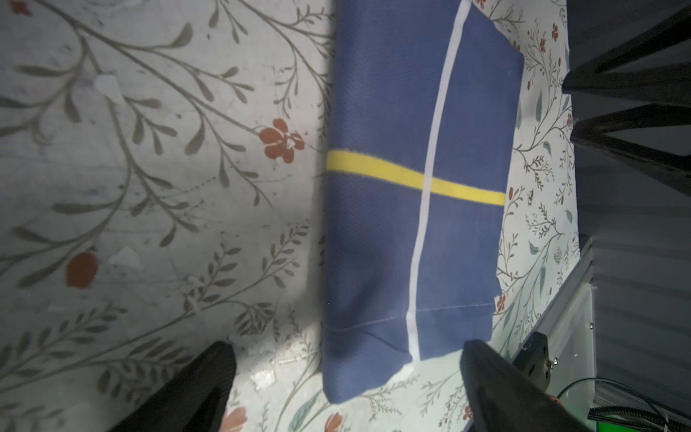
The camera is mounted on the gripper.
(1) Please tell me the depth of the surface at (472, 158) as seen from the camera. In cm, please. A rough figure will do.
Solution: 16
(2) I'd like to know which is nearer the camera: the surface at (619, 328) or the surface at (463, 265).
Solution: surface at (463, 265)
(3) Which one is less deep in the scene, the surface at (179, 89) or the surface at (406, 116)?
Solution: surface at (179, 89)
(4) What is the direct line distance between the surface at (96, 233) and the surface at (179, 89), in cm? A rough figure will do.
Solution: 5
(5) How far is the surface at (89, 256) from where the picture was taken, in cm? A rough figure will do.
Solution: 8
